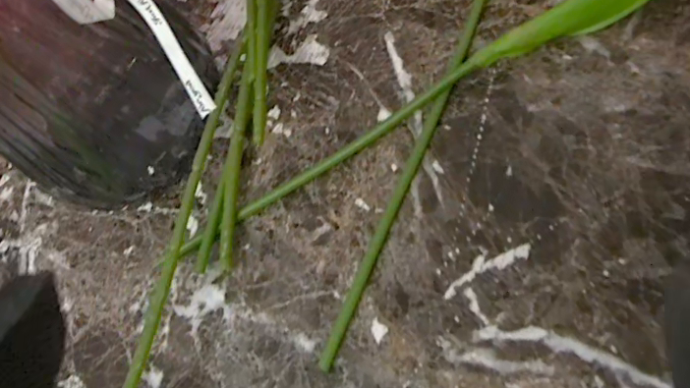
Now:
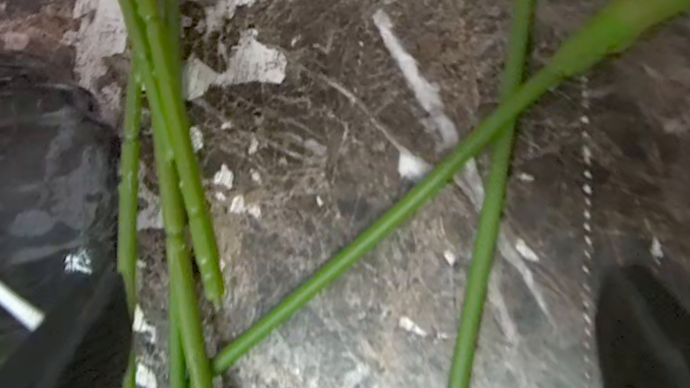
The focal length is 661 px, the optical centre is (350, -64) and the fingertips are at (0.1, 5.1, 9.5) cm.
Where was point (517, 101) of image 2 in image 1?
[447, 79]
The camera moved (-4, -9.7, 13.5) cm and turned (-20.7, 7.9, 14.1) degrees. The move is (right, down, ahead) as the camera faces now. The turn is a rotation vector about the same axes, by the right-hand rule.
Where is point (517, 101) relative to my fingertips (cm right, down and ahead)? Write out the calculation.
In image 1: (447, 79)
Lens distortion: small
Corrected for the turn = (447, 79) rotated by (20.7, -7.9, -14.1) degrees = (357, -177)
Parallax in y = -177 - 101 = -278 px
Pixels from centre = -177 - (-64) = -113 px
Depth = (focal length * move down - pixels from centre * move ahead) / parallax = (661 * (-9.7) - (-113) * 13.5) / (-278) = (-6411.7 - (-1525.5)) / (-278) = -4886.2 / (-278) = 17.6 cm
Right of the camera ~ 4.5 cm
Down from the camera ~ 4.1 cm
Offset = (right, down, depth) - fingertips = (4.5, 4.1, 17.6) - (0.1, 5.1, 9.5) = (4.4, -1.0, 8.1) cm
Between the fingers? no
